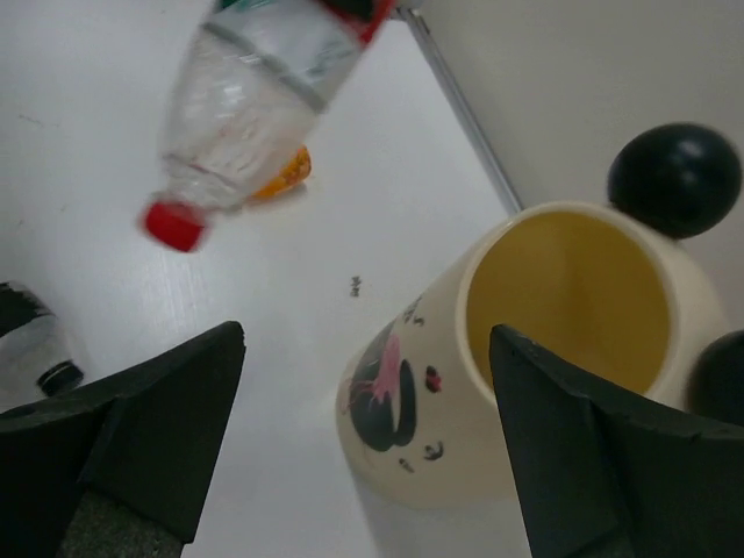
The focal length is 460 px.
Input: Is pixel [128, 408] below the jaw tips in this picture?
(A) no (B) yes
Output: B
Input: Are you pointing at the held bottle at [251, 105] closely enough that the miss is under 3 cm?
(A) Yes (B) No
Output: B
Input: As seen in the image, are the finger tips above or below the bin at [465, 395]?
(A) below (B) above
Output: B
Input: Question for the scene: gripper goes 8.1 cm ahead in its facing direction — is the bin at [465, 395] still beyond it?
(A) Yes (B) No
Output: B
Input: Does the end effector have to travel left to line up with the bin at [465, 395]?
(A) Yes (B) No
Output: B
